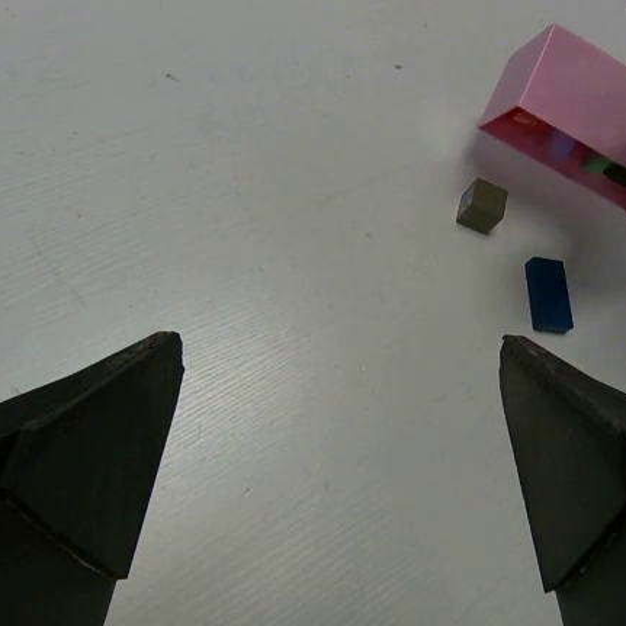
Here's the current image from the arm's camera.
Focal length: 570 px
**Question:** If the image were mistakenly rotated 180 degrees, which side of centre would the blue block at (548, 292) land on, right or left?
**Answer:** left

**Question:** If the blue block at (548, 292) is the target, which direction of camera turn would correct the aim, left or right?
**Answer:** right

